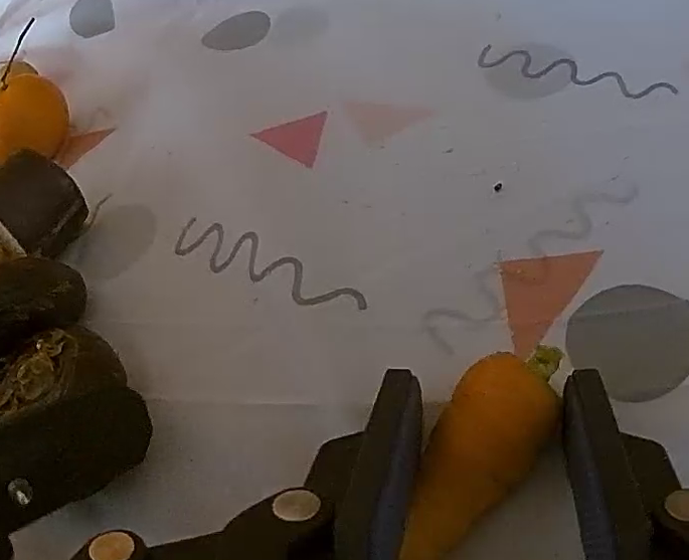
- What's the camera depth reading for the spot at (x=454, y=308), in centimeters?
- 14.1 centimeters
- How far does the camera sit from the spot at (x=636, y=414), in centimeters?
- 11.3 centimeters
- So is the spot at (x=610, y=207) further from the camera than 6.3 centimeters, would you say?
- yep
- At what distance from the camera does the spot at (x=21, y=125) appear, in centimeters?
- 21.4 centimeters
